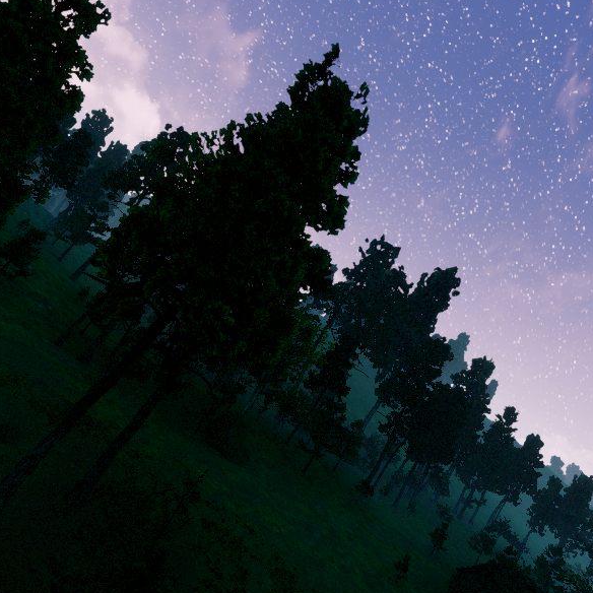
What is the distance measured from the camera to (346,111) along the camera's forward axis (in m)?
15.4

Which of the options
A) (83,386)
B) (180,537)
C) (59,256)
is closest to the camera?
(180,537)

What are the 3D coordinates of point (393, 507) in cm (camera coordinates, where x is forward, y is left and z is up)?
(7269, -2187, -4731)

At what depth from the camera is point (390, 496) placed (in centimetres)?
7860

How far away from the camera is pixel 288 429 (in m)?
75.6

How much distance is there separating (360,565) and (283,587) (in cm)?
1900

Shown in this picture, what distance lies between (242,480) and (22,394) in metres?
26.3

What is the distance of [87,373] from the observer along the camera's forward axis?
4106 centimetres

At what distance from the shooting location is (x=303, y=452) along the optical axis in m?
64.4

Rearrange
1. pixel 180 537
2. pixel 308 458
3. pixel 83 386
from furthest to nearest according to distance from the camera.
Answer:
pixel 308 458
pixel 83 386
pixel 180 537

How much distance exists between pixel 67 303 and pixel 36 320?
57.2 ft

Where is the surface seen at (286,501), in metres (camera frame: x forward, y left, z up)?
(45.90, 1.32, -28.83)

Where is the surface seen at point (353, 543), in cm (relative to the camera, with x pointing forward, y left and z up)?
(4572, -814, -3485)

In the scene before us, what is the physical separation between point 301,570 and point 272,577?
5265mm

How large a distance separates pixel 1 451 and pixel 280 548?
85.3 feet

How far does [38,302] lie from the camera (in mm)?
47429

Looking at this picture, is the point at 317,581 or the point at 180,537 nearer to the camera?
the point at 180,537

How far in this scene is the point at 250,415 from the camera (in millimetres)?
64838

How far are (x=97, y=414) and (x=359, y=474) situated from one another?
6131 cm

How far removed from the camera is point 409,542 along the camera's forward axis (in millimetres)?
58581

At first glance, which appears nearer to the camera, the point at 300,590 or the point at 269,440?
the point at 300,590

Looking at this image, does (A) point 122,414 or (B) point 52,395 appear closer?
(B) point 52,395

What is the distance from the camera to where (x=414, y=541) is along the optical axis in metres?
62.4
